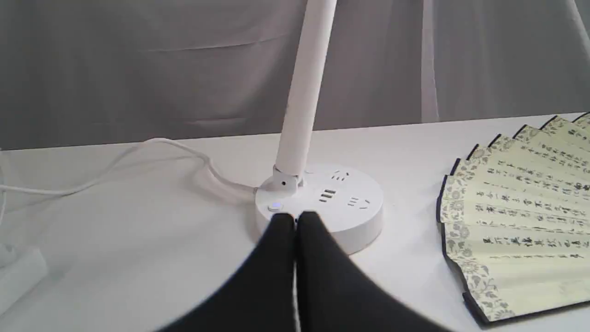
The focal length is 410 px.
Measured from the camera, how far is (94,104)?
4.875 feet

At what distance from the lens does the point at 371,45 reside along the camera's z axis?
135.3cm

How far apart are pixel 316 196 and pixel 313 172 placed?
0.054m

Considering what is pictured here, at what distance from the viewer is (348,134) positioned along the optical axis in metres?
0.685

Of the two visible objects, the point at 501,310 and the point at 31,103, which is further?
the point at 31,103

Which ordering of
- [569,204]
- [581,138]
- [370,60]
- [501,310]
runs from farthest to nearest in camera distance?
1. [370,60]
2. [581,138]
3. [569,204]
4. [501,310]

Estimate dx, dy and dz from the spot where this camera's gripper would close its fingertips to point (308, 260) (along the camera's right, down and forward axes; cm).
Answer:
(0.2, -0.4, -3.3)

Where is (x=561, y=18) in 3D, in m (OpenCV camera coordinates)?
(0.864, -0.393, 1.332)

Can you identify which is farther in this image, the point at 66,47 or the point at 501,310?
the point at 66,47

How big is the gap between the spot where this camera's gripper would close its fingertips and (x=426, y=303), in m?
0.286

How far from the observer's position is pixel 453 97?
4.598ft

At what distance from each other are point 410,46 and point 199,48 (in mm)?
702

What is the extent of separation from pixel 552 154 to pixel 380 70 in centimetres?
84.9

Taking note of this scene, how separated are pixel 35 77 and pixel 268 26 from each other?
82.3 cm

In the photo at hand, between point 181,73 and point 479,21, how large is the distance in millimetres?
996

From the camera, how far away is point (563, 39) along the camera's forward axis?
4.449ft

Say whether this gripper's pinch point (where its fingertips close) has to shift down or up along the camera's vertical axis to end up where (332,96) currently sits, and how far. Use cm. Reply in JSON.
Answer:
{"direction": "up", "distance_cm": 18.4}

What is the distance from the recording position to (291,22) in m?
1.375

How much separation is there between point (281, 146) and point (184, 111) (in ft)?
3.633

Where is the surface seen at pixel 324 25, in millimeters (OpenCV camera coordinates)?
(32, -109, 391)

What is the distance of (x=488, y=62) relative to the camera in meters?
1.372

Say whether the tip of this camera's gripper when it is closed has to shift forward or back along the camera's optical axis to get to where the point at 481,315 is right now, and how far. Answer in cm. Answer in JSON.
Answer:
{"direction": "forward", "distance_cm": 22.2}

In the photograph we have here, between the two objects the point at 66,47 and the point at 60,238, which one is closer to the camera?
the point at 60,238

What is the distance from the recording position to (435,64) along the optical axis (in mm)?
1368

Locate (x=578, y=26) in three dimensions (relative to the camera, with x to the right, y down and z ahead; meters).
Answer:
(0.928, -0.369, 1.341)

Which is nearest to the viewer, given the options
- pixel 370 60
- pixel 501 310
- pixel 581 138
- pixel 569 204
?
pixel 501 310

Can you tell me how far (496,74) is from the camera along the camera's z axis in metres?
1.385
